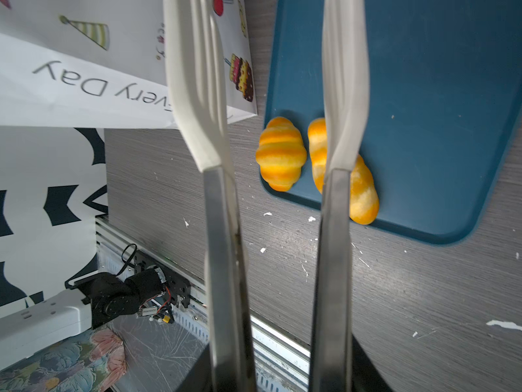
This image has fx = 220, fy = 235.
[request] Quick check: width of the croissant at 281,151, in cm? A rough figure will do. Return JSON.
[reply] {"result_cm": 6}
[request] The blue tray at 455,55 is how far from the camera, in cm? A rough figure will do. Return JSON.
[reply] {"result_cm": 21}
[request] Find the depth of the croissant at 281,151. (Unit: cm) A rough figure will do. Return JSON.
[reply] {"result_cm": 27}
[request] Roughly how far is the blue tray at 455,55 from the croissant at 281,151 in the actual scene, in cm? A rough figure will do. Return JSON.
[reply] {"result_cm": 20}
